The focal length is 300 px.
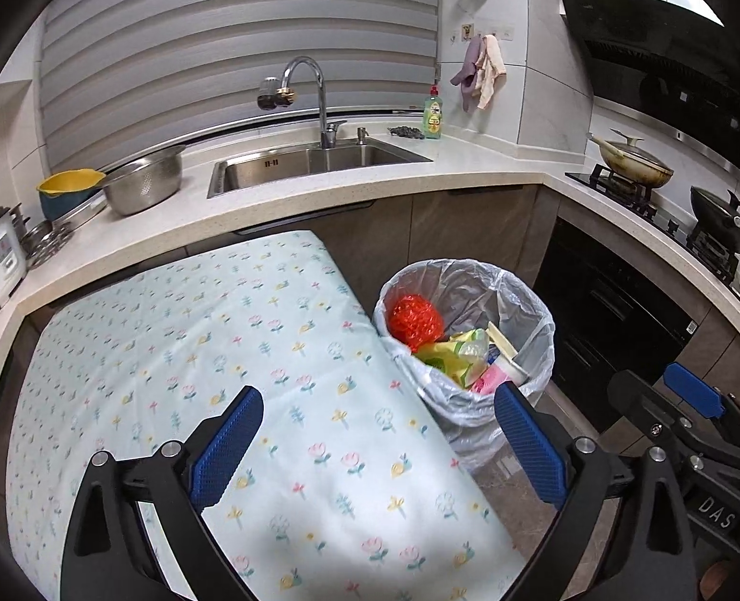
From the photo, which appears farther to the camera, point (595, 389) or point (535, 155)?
point (535, 155)

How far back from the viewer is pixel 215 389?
0.28m

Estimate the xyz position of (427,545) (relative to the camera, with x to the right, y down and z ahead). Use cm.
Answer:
(4.3, 18.8, 16.5)

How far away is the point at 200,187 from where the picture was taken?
24.52 inches

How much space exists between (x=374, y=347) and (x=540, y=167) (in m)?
0.93

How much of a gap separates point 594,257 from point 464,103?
0.74 metres

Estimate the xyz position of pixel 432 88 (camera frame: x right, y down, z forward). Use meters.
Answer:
(0.236, -0.813, 0.903)

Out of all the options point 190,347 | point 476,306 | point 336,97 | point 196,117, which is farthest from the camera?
point 336,97

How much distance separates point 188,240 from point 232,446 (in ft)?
1.68

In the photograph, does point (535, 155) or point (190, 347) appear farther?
point (535, 155)

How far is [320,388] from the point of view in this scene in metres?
0.28

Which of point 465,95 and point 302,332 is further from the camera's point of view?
point 465,95

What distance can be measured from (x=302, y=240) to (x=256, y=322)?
0.690 feet

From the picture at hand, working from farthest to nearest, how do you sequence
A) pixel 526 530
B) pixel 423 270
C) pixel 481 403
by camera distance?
pixel 526 530 → pixel 423 270 → pixel 481 403

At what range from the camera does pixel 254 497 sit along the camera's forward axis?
0.638 ft

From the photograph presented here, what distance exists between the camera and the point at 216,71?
681 mm

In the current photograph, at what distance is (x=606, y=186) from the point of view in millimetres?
728

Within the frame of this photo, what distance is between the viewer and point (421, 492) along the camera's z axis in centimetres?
20.1

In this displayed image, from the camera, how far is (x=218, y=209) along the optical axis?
48.8 cm

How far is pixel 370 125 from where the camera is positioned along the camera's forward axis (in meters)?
1.03

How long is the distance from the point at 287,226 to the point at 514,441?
0.55 metres

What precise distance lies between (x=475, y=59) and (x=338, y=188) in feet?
2.68

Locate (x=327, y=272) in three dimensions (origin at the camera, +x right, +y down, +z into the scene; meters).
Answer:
(-0.063, -0.041, 0.435)
